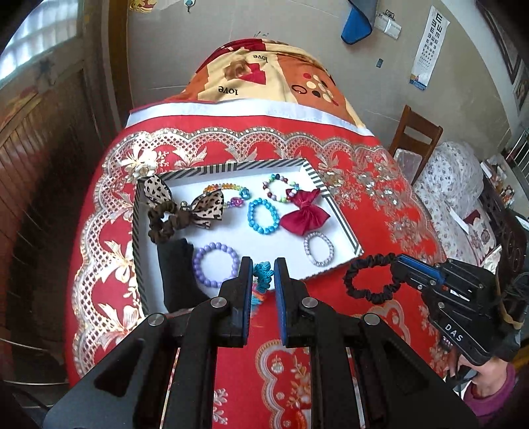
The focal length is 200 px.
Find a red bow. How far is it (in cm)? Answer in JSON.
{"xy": [311, 216], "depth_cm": 33.4}
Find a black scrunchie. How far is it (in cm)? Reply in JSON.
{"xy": [372, 261], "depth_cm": 17.1}
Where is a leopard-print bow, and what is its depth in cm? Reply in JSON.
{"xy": [206, 207], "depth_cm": 30.3}
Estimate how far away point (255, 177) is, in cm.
38.9
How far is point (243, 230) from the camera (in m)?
0.319
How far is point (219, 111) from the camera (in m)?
0.426
